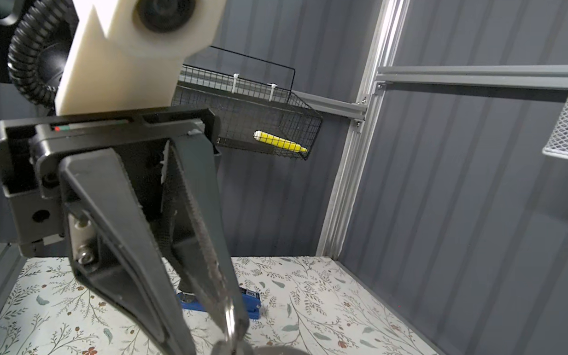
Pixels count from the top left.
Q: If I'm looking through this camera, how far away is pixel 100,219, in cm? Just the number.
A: 10.3
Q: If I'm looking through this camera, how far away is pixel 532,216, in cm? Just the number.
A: 55.1
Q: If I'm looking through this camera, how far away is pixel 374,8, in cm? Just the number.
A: 80.0
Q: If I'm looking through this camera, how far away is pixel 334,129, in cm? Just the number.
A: 83.7
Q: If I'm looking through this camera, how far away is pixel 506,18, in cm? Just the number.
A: 60.4
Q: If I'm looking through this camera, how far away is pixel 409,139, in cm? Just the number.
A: 75.2
